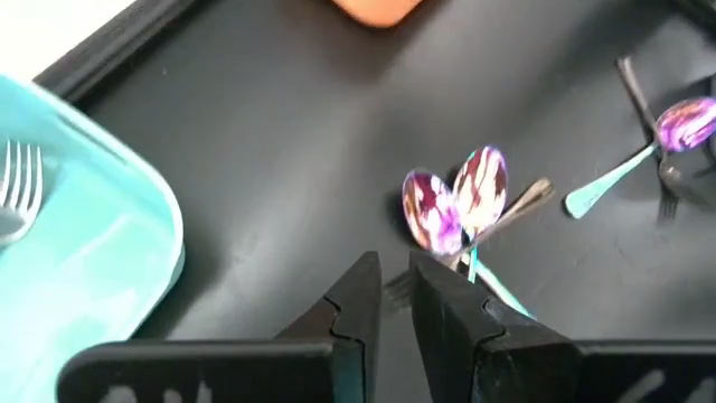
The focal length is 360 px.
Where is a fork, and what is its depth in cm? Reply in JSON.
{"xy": [17, 191], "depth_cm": 20.8}
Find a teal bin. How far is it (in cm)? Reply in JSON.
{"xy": [91, 213], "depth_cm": 21.8}
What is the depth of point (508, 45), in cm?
34.0
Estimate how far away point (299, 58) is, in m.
0.284
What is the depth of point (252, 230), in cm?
24.2
